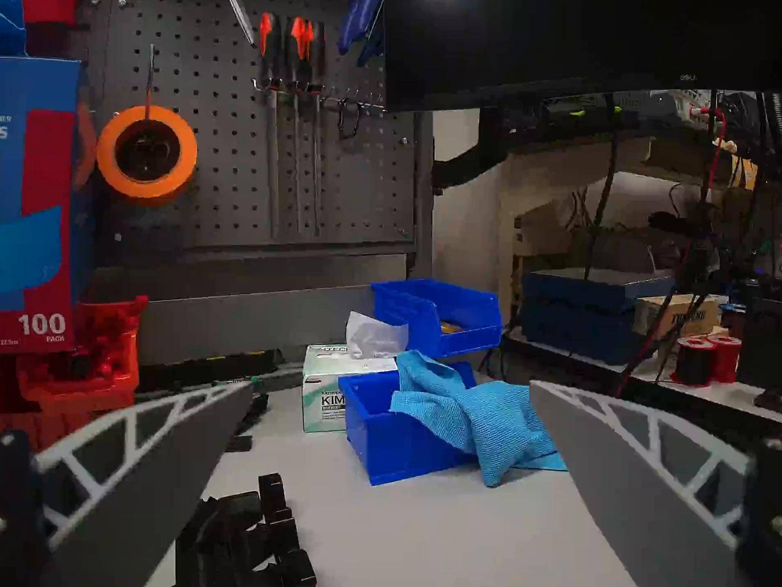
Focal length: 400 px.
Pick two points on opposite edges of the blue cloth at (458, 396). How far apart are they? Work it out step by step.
Actual size ≈ 20.8 cm
Edges: (402, 353), (550, 469)
Size in the image = sqrt((550 - 402)^2 + (469 - 353)^2) = 188 px
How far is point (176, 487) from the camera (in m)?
0.075
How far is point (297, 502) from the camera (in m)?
0.352
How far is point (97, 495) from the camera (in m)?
0.057
